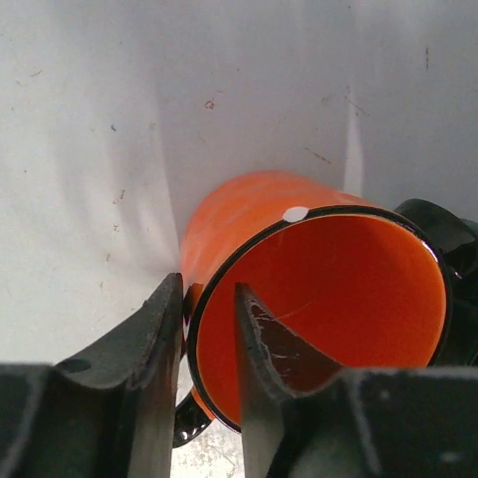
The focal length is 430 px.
Q: Distance the end effector must still advance to come level with the glossy orange mug at pixel (334, 258) (inches)? Reply in plain English.
A: The glossy orange mug at pixel (334, 258) is 1.8 in ahead.
Q: Estimate how far the glossy orange mug at pixel (334, 258) sits to the left or right of the gripper tips. Measure in inches. Reply in plain English.
A: 2.4 in right, approximately.
